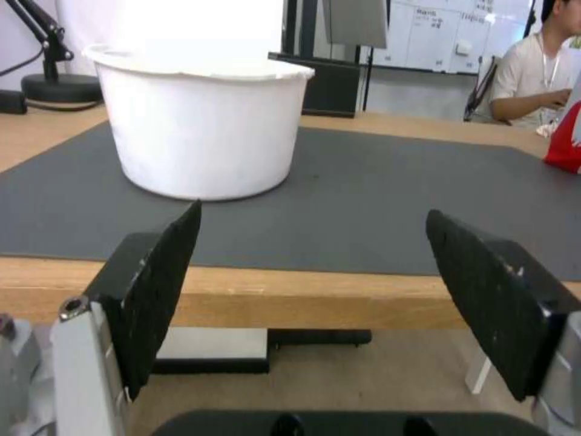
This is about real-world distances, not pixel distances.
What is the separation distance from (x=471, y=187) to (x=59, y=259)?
18.10 inches

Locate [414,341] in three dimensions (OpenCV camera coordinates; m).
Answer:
(0.549, 0.409, 1.284)

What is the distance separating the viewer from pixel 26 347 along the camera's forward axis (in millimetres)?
73

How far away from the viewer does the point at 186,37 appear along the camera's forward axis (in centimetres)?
75.0

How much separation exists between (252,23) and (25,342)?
0.79 m

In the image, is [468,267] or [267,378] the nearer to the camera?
[468,267]

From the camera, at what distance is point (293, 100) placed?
0.982ft

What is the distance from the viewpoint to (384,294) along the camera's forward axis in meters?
0.22

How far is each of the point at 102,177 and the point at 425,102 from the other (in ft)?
11.16

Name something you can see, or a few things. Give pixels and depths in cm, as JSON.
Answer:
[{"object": "mat", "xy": [376, 200], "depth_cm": 33.6}, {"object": "bowl", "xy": [203, 130], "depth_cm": 25.4}]

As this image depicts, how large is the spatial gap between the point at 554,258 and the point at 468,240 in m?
0.26

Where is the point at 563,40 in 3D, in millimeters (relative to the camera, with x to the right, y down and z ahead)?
(1697, -821, 1803)

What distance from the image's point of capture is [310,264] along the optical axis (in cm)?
23.3

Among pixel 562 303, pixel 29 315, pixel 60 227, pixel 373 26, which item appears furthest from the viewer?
pixel 373 26

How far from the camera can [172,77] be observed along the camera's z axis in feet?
0.76

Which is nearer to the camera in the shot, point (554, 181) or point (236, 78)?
point (236, 78)

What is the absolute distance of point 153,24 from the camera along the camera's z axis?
734 mm

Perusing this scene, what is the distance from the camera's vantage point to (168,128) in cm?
25.1
